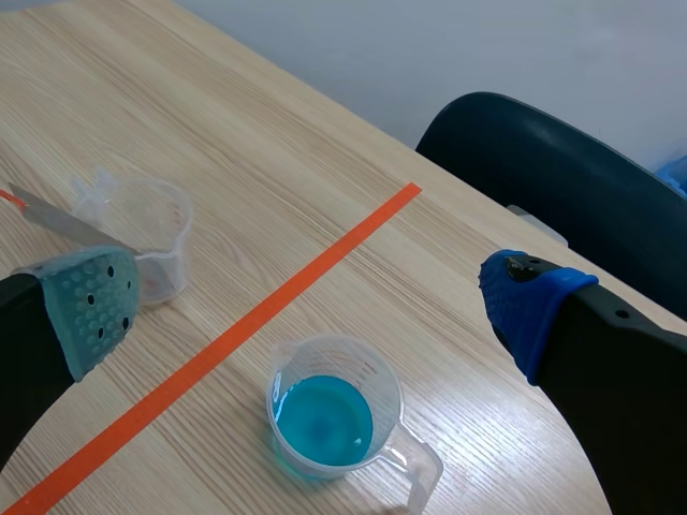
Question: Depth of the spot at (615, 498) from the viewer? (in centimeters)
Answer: It's roughly 7.5 centimeters from the lens.

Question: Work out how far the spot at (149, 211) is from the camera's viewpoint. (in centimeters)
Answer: About 40.4 centimeters from the camera.

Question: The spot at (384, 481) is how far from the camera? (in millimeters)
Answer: Roughly 339 millimeters from the viewpoint.

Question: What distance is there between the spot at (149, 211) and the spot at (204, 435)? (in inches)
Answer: Around 8.4 inches, point to point.

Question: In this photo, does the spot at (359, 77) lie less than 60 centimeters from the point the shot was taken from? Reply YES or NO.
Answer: NO

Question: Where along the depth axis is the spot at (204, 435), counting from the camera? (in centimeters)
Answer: Estimated at 33.3 centimeters.

